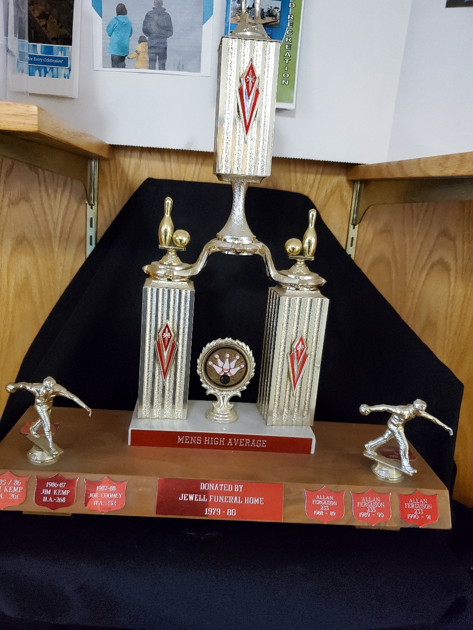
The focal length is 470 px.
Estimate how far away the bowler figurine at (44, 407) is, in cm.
43.9
